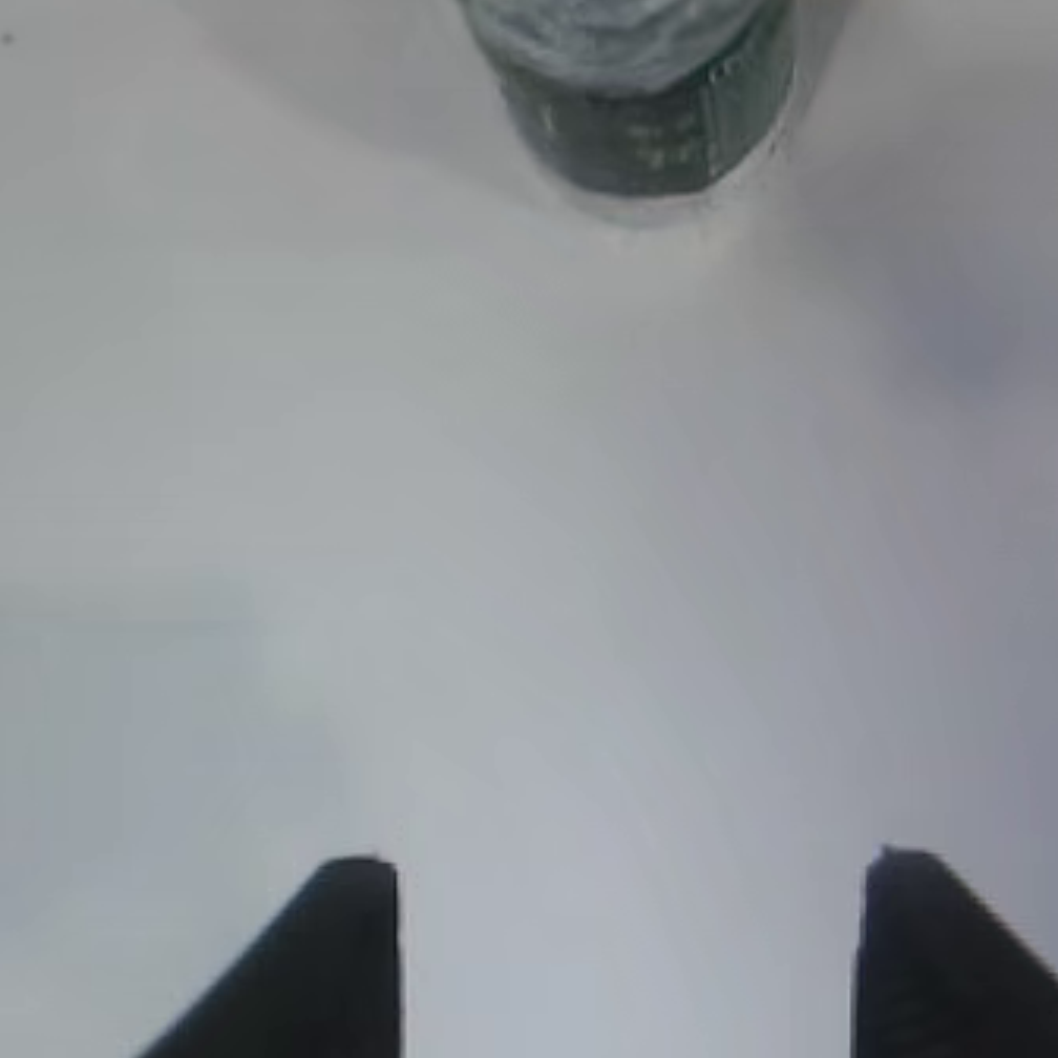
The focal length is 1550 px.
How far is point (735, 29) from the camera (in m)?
0.25
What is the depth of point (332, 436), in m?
0.34
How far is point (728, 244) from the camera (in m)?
0.34
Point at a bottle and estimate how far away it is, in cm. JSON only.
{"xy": [625, 14], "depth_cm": 23.6}
